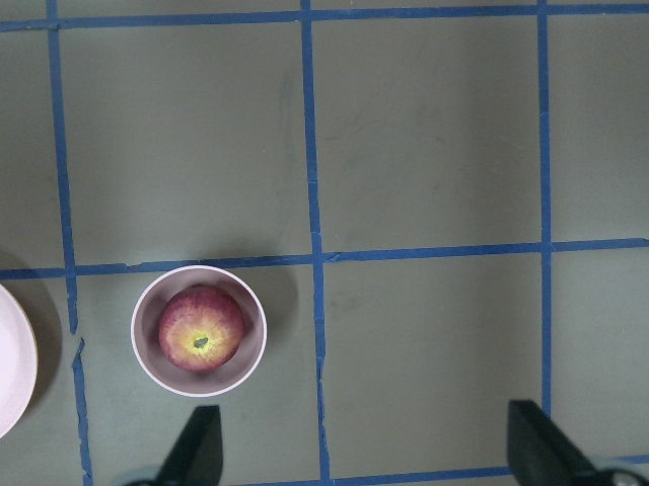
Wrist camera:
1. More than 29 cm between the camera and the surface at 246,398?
Yes.
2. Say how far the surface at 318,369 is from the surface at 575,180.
32.8 cm.
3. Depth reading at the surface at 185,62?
45.8 cm.
